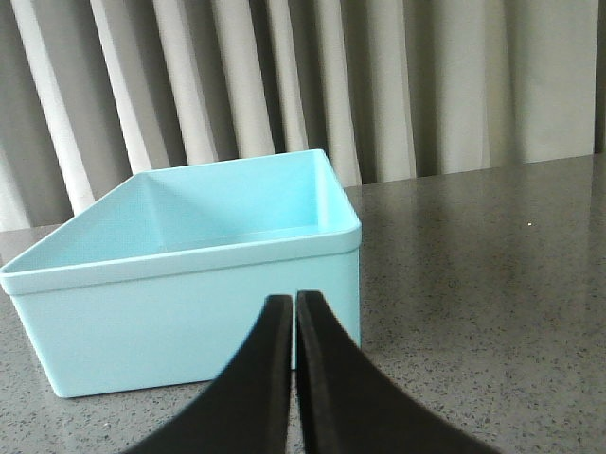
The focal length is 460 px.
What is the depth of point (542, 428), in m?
0.25
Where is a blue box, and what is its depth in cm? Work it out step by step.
Location: (190, 285)
Edges: (10, 297), (359, 252)
Size in the image = √((359 − 10)² + (297 − 252)²) = 352 px
Real size ≈ 22.2 cm
Depth = focal length × real size / size in the image = 460 × 22.2 / 352 = 29.0 cm
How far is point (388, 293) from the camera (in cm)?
41.9
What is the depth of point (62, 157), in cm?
75.5
